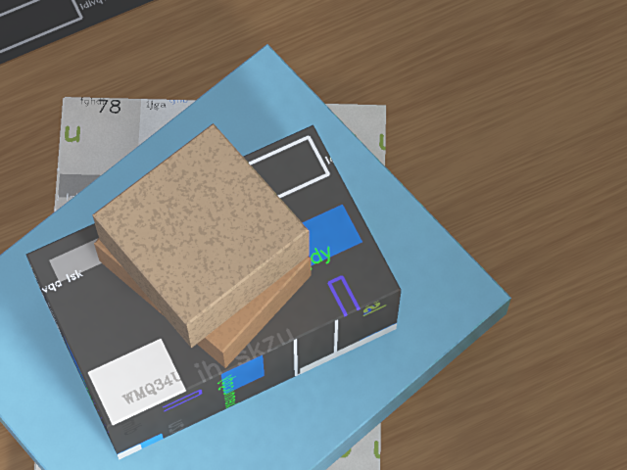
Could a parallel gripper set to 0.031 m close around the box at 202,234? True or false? False.
